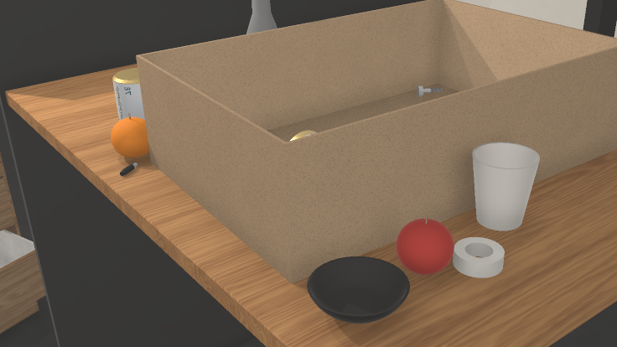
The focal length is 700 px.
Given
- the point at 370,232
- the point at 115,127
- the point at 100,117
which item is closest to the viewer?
the point at 370,232

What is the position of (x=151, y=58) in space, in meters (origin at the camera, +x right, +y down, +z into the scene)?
(-0.227, -0.167, 1.019)

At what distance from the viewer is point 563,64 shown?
3.032 ft

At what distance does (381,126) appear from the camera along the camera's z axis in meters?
0.775

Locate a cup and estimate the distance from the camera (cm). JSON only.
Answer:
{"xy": [503, 184], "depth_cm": 83.2}

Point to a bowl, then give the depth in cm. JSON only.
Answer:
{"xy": [358, 288], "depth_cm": 76.3}

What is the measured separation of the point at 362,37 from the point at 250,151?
519 millimetres

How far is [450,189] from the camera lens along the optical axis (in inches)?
34.75

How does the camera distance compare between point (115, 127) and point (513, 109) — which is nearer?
point (513, 109)

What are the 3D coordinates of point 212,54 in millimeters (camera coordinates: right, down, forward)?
(-146, -181, 1072)

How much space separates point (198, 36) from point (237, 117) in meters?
0.895

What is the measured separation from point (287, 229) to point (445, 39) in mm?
707

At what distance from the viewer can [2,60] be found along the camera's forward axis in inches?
54.65

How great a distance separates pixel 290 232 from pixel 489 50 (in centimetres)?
65.3

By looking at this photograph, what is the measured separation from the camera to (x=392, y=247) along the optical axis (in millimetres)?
843

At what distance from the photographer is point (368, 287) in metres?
0.763

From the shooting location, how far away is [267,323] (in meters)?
0.720

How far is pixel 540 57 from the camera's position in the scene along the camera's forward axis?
1.146 metres
